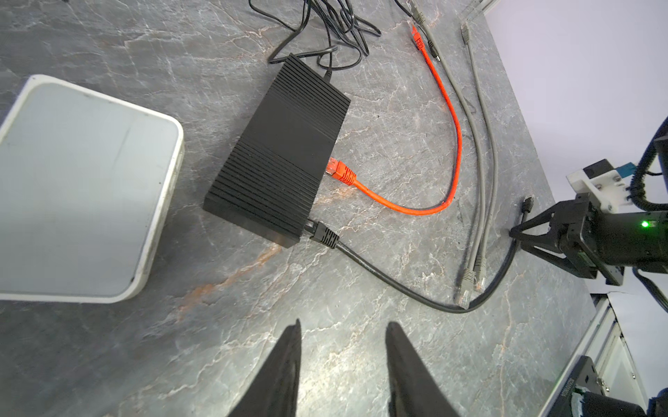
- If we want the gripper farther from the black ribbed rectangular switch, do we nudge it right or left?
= right
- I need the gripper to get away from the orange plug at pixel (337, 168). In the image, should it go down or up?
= down
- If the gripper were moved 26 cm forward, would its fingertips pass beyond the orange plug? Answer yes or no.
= yes
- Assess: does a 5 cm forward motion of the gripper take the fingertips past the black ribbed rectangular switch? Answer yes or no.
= no
